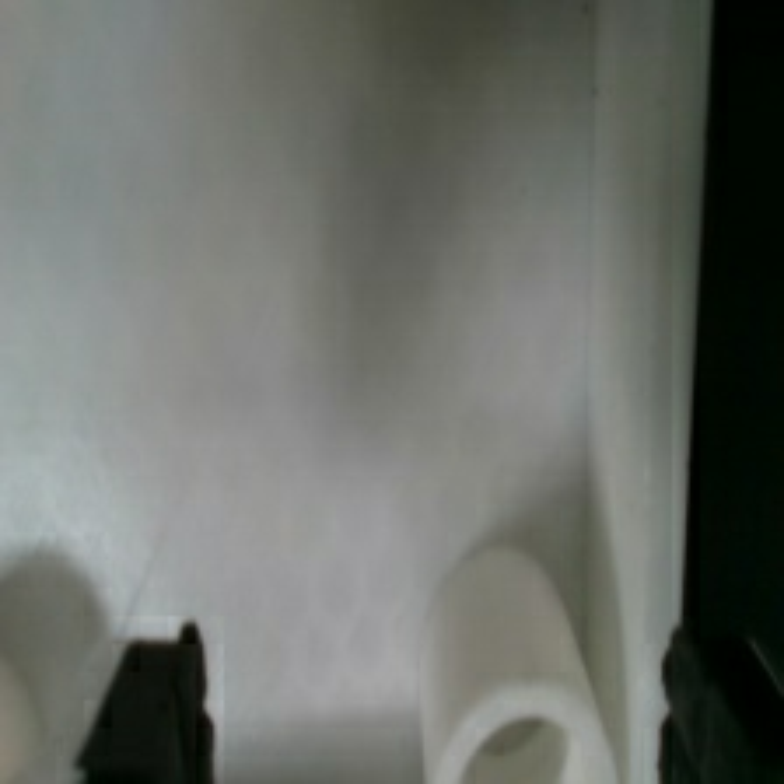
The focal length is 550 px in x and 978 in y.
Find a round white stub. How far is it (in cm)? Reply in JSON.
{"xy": [519, 684], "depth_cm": 9.3}
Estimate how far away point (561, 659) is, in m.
0.10
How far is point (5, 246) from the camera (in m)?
0.10
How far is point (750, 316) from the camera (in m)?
0.11
